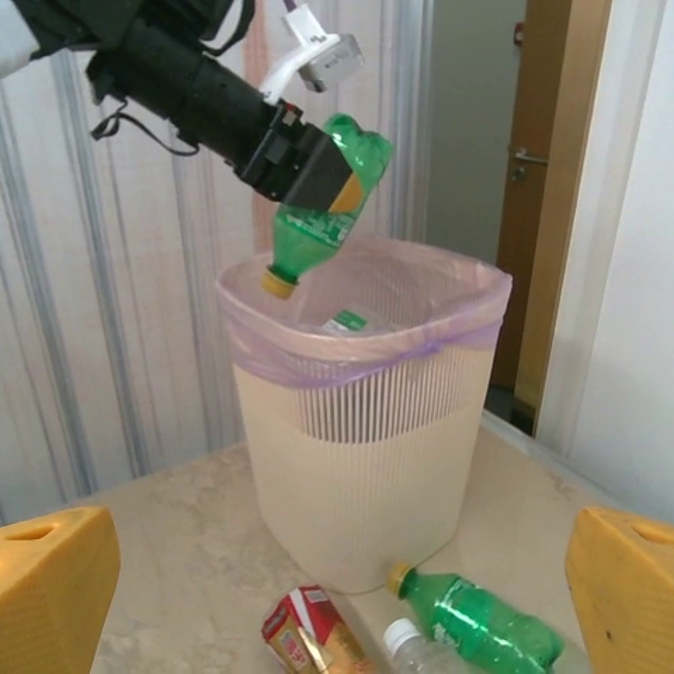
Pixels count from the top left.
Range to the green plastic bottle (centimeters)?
45.1 cm
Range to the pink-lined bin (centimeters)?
46.1 cm
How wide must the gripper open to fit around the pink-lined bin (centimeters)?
24.4 cm
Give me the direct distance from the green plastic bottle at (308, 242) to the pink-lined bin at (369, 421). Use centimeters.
15.7 cm
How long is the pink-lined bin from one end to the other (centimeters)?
36.9 cm
